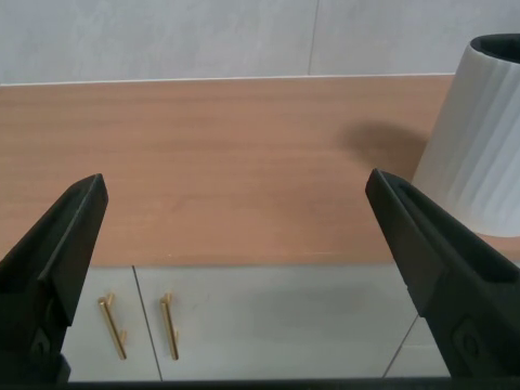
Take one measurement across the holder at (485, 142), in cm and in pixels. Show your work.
Actual span: about 23.5 cm
Opposite edges: (485, 36), (485, 234)
Span in pixels = 234 - 36 = 198 px
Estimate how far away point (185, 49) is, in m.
0.86
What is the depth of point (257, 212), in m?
0.48
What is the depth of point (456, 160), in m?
0.42
